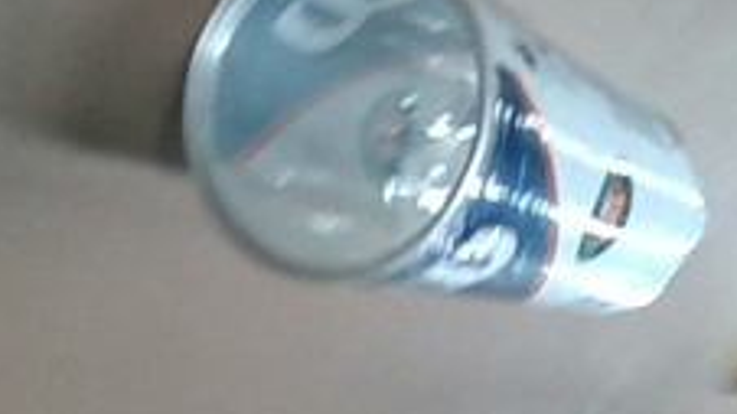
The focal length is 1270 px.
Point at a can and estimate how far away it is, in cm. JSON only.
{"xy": [445, 138], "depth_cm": 29.3}
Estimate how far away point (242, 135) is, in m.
0.303
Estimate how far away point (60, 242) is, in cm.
30.2
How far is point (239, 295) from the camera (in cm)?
37.9
